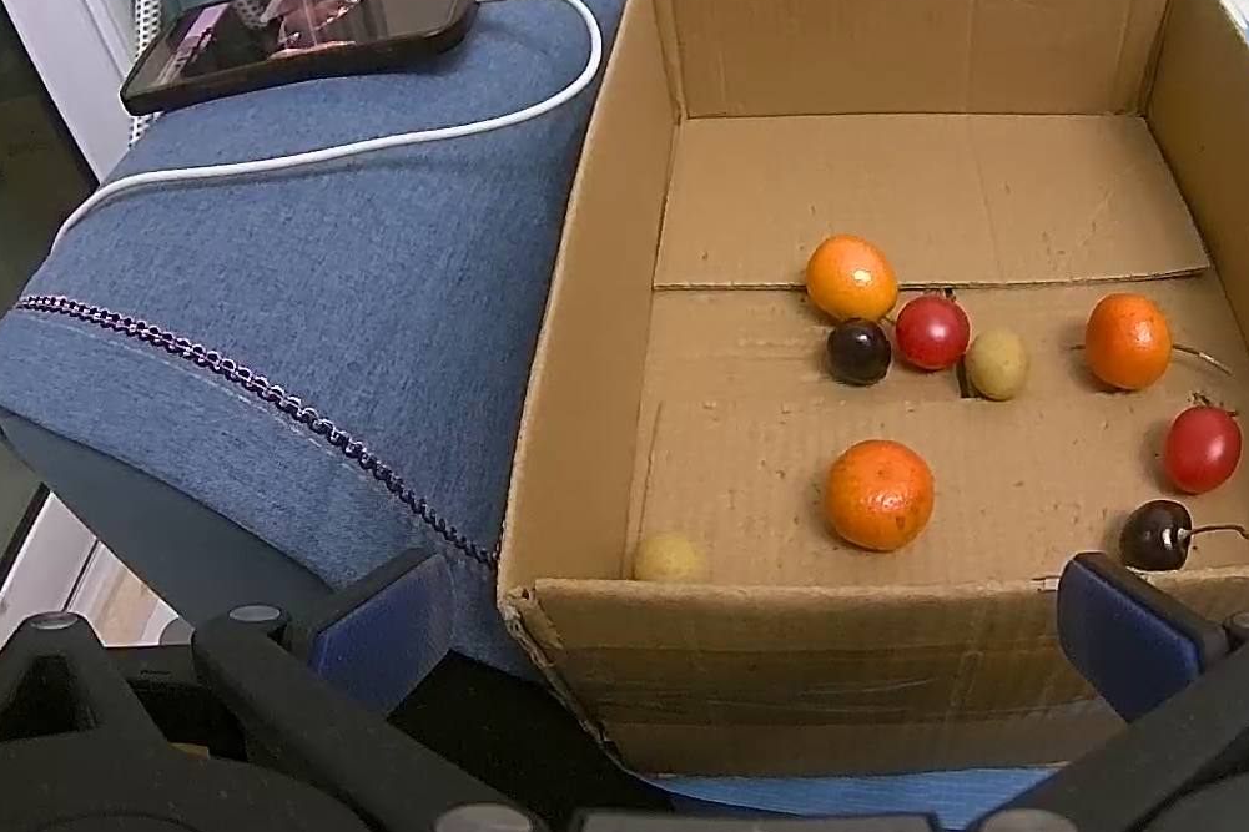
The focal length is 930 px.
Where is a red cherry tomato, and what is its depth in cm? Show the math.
Pixel: (933, 333)
Opposite edges: (932, 295), (932, 372)
Apparent size = 372 − 295 = 77 px
Physical size ≈ 3.2 cm
Depth = focal length × physical size ÷ apparent size = 930 × 3.2 ÷ 77 = 38.6 cm
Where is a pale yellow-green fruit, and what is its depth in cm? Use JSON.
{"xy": [996, 364], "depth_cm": 36.2}
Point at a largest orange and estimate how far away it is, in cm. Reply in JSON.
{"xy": [881, 495], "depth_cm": 30.8}
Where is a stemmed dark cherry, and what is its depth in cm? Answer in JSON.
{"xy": [1158, 535], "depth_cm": 29.9}
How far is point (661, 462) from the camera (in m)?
0.36
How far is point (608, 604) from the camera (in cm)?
21.7
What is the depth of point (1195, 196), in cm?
42.5
